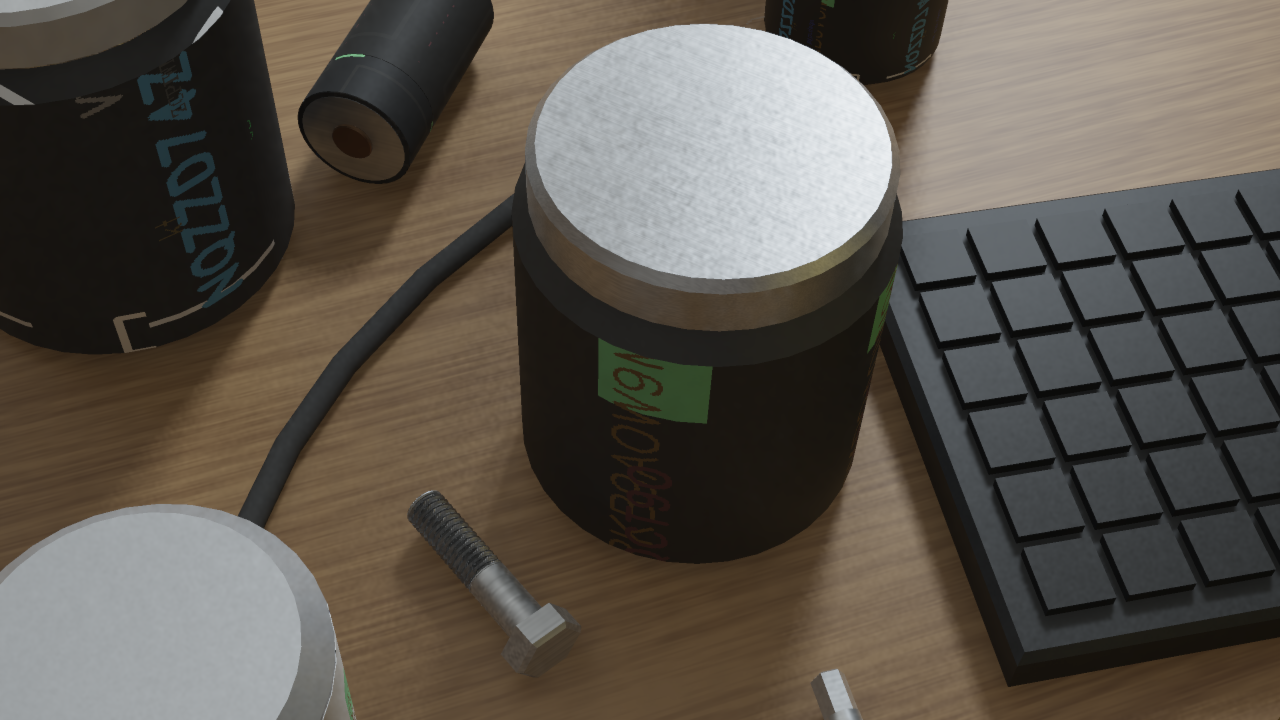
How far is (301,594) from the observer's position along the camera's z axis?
0.23 m

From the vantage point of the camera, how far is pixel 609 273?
1.032ft

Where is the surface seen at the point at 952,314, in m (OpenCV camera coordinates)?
(0.078, -0.011, 0.414)

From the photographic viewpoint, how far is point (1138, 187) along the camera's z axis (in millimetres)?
466

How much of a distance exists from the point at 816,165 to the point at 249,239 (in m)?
0.16

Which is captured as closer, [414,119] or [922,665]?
[922,665]

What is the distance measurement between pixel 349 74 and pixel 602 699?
0.591ft

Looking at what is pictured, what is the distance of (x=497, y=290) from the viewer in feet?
1.43

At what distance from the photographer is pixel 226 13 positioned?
368mm

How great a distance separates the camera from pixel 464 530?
379 millimetres

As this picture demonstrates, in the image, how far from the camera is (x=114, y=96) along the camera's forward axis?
352mm

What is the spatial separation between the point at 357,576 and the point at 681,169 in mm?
127

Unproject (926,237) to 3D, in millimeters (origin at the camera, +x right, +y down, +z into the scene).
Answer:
(74, -32, 430)

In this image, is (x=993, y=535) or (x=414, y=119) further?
(x=414, y=119)

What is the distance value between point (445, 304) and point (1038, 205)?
0.16 m

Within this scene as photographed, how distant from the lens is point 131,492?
0.40m

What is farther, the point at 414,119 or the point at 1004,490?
the point at 414,119
